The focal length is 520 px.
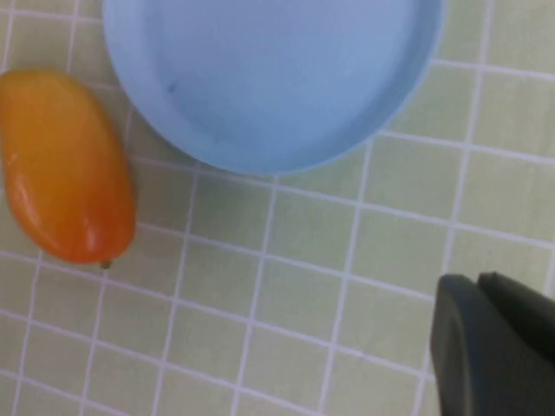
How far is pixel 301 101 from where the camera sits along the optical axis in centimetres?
31.0

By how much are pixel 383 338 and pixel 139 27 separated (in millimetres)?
234

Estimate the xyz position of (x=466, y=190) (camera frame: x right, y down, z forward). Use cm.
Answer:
(10.4, -1.6, 28.7)

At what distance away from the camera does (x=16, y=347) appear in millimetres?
358

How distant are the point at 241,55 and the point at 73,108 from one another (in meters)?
0.103

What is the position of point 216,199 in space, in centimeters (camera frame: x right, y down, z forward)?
(-3.7, -1.2, 32.4)

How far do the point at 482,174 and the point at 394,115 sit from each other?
60 millimetres

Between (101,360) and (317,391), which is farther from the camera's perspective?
(101,360)

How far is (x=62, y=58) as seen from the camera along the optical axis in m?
0.350

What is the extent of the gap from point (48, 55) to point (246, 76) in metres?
0.140

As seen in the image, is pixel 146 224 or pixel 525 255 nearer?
pixel 525 255

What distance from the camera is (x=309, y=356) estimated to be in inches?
12.16

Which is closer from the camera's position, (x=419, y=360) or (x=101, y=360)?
(x=419, y=360)

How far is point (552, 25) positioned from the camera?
0.911 feet

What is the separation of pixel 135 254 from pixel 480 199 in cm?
21.0

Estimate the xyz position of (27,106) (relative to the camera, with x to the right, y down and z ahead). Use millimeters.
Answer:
(-139, -63, 297)

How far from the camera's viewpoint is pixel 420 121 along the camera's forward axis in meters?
0.294

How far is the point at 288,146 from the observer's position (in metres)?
0.300

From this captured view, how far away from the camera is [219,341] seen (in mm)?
323

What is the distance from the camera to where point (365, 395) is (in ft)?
0.987

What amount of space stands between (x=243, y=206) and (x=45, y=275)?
0.477 feet
